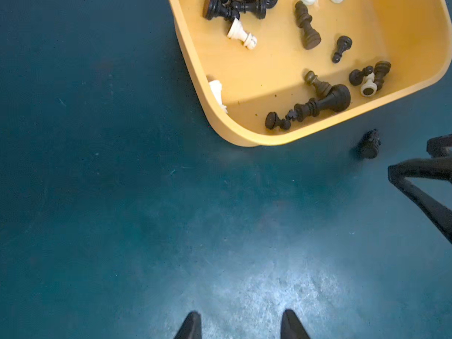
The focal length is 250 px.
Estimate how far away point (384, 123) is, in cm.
27.9
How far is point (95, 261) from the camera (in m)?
0.195
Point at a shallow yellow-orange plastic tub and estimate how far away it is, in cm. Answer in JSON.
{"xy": [392, 16], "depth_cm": 25.9}
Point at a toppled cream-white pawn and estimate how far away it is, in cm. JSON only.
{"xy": [237, 33], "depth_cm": 22.7}
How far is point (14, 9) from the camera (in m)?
0.191
